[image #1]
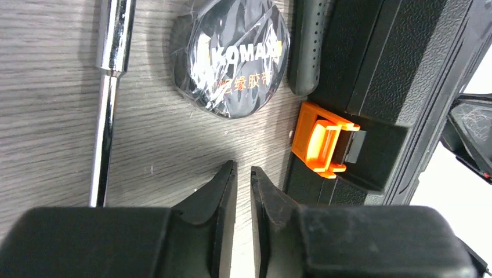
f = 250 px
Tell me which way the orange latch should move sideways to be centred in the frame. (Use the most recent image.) Left
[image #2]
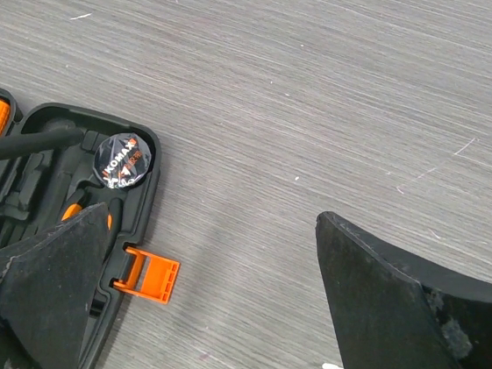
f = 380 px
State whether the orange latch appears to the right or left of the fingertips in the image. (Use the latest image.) Left
